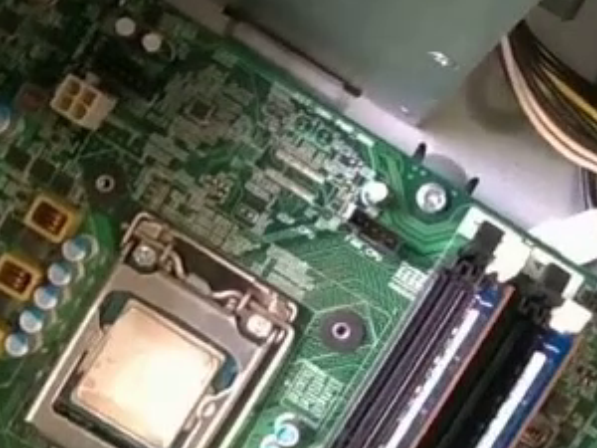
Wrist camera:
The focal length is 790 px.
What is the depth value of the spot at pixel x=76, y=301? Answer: about 8.4 in
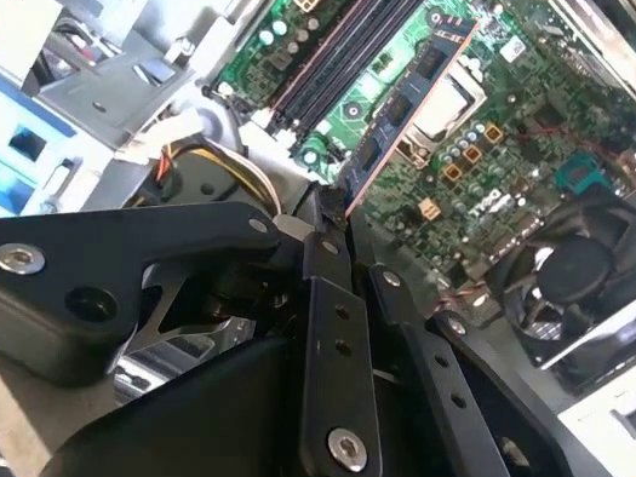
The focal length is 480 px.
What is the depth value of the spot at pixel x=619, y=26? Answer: about 11.6 in
